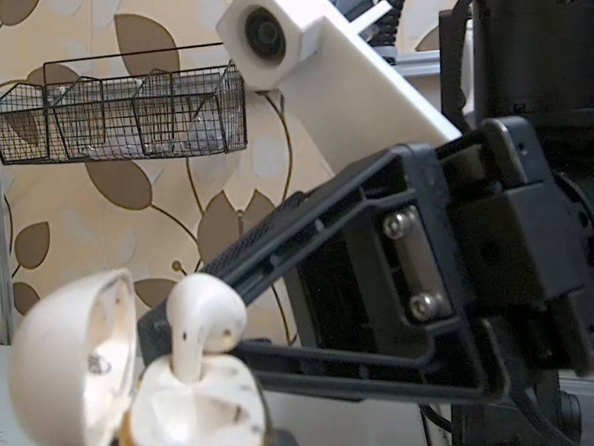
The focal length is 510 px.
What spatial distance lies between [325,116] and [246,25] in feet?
0.14

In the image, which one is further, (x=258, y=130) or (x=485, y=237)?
(x=258, y=130)

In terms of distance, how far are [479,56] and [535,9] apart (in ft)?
0.10

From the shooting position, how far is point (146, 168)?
820mm

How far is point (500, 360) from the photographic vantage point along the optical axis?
0.483 ft

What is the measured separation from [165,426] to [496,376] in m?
0.10

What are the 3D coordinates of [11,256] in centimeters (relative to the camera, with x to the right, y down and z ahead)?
(-54.2, 6.2, 88.2)

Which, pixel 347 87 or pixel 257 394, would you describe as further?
pixel 347 87

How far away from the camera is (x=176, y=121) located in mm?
733

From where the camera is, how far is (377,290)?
0.15 metres

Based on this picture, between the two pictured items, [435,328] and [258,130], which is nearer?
[435,328]

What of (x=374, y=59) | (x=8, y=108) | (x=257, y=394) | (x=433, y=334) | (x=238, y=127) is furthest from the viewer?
(x=8, y=108)

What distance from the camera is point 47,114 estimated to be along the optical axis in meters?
0.77

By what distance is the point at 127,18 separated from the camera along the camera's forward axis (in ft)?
2.55

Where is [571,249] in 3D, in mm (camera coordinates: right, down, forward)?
(68, 5, 148)

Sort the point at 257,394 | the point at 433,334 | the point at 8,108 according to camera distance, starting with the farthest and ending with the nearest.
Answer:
the point at 8,108, the point at 433,334, the point at 257,394

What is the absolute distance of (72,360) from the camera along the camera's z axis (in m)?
0.07

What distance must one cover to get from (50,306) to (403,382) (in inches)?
3.76

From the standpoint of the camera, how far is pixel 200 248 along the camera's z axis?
0.83 m

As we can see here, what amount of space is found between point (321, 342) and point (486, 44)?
135mm

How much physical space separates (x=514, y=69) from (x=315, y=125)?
81mm

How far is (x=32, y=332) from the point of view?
72 mm

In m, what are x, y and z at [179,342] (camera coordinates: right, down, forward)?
(-0.020, 0.018, 0.082)
